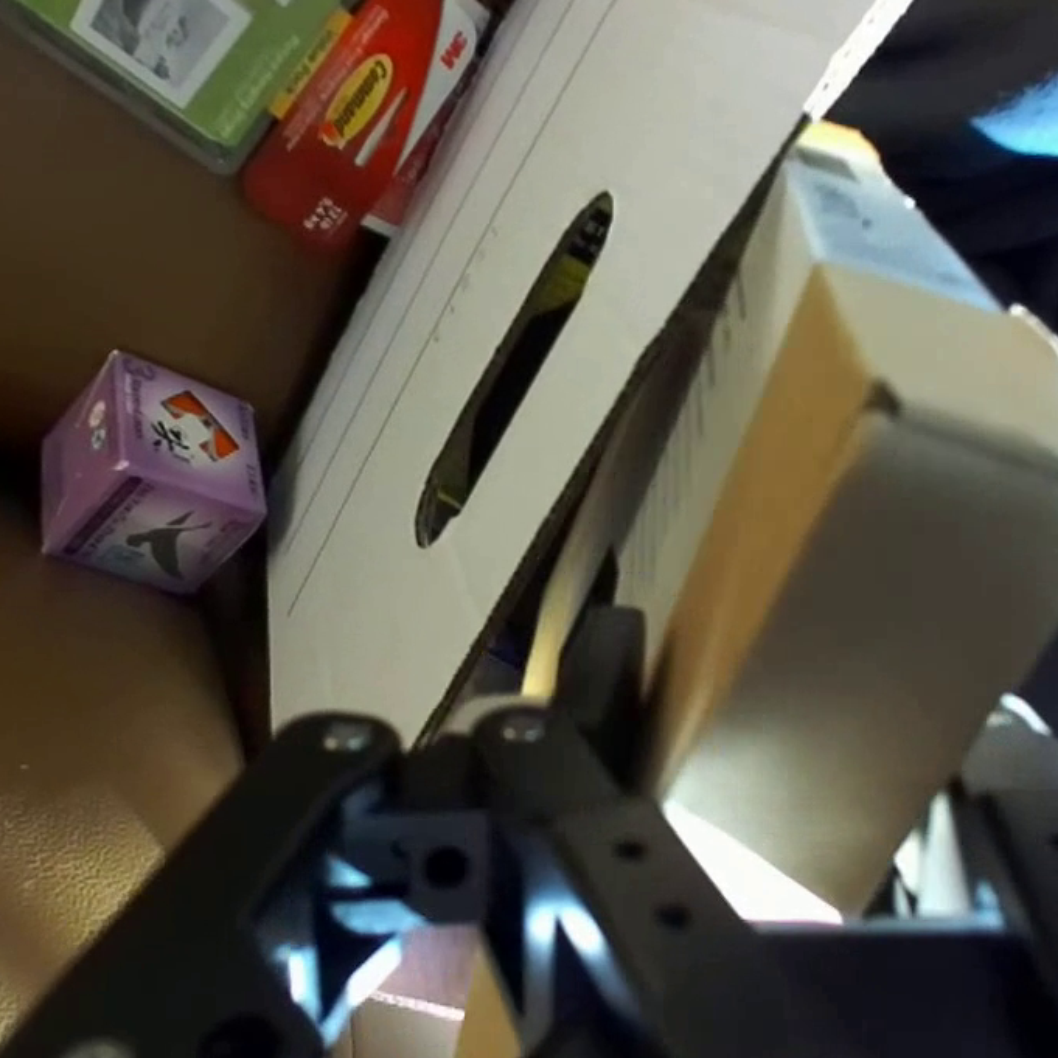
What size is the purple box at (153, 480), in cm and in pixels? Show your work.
Real size ≈ 8.2 cm
Edges: (121, 577), (188, 378)
Size in pixels = √((188 - 121)² + (577 - 378)²) = 210 px
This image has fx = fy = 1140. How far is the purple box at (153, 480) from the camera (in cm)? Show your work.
Depth = focal length × real size / size in pixels = 1140 × 8.2 / 210 = 44.5 cm
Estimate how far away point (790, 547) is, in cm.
11.1
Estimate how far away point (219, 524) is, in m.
0.432
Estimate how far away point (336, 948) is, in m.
0.115
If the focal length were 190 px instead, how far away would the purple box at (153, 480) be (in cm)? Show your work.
Depth = focal length × real size / size in pixels = 190 × 8.2 / 210 = 7.4 cm
